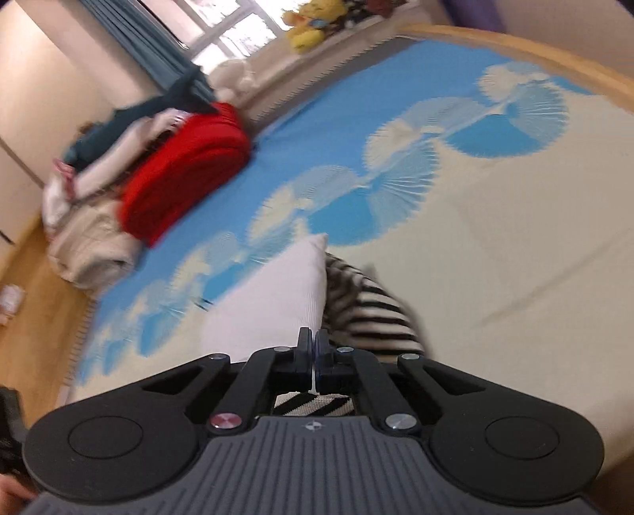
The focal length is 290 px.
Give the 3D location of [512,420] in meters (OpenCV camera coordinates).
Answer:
(0.045, 0.035, 0.050)

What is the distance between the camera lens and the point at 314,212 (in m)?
0.549

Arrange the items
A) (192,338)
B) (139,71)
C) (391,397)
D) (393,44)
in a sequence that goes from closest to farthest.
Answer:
(391,397) < (192,338) < (393,44) < (139,71)

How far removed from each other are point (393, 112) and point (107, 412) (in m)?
0.707

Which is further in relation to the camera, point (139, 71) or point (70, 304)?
point (139, 71)

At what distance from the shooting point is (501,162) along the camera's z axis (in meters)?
0.346

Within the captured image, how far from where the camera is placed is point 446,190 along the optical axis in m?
0.383

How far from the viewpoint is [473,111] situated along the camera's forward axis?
0.438m

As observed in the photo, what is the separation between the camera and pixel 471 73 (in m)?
0.510

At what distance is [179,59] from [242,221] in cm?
169.5

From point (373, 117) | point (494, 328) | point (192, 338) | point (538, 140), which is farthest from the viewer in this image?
point (373, 117)

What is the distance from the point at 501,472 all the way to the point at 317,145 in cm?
77.1

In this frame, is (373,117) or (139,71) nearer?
(373,117)

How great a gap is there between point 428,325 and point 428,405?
0.246 m

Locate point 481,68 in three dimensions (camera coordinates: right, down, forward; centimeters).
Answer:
(38.1, -46.4, 49.5)

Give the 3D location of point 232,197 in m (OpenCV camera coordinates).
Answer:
(-0.261, -0.216, 0.861)

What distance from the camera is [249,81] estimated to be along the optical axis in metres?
1.218

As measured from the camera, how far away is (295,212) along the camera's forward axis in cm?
59.2

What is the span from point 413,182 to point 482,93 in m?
0.281

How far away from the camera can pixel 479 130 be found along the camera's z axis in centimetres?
40.7

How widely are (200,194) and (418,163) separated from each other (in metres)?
0.813

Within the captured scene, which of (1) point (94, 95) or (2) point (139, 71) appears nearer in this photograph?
(1) point (94, 95)

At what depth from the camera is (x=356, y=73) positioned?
0.927m
